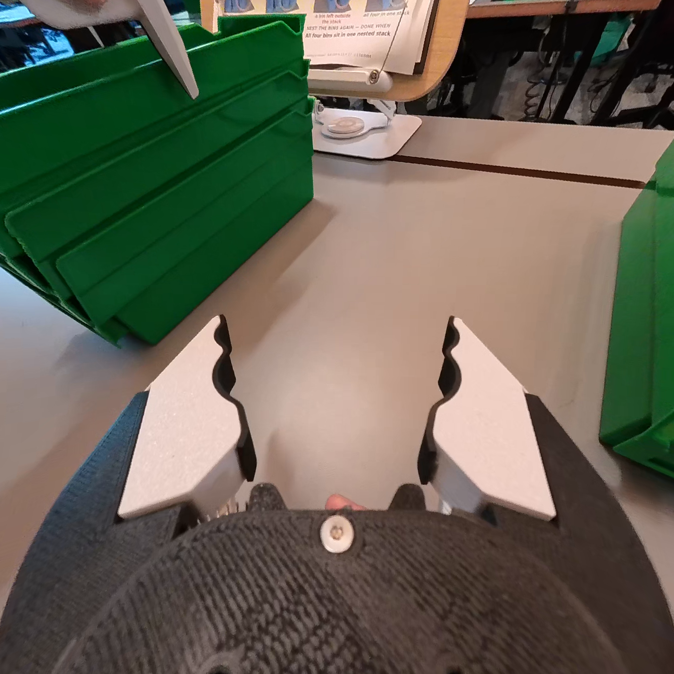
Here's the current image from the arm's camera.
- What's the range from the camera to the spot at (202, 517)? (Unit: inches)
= 2.5
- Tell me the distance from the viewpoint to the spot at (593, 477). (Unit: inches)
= 2.5
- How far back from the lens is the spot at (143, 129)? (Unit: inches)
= 7.0
